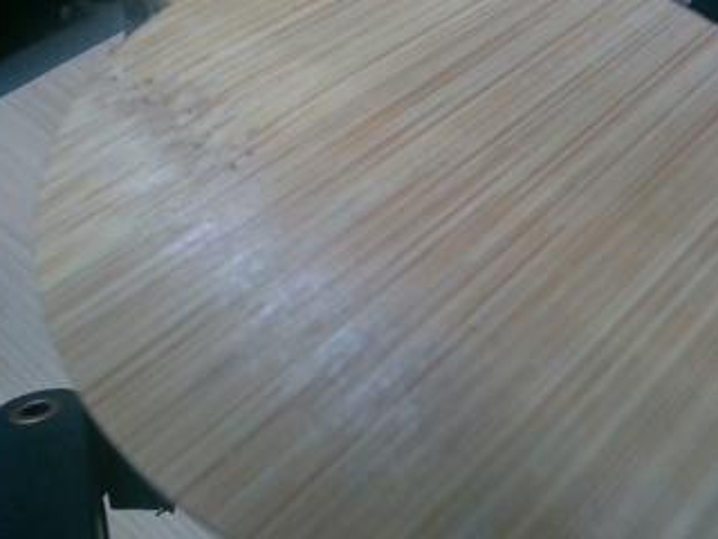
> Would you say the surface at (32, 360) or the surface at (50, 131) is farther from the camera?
the surface at (50, 131)
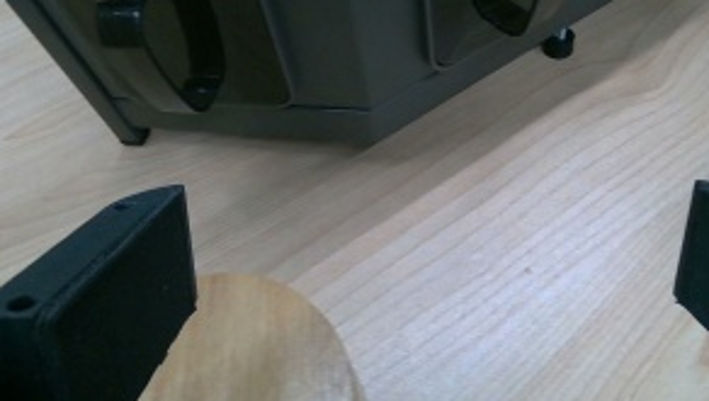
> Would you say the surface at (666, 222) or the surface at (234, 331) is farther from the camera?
the surface at (666, 222)
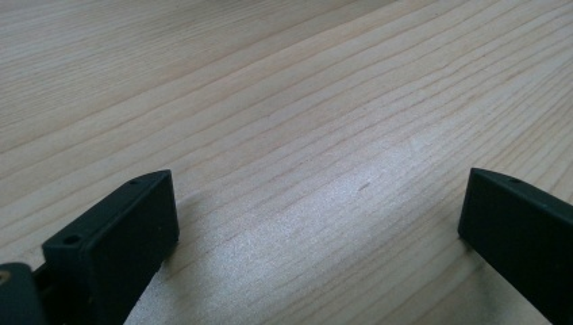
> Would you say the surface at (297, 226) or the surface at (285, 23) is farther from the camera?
the surface at (285, 23)
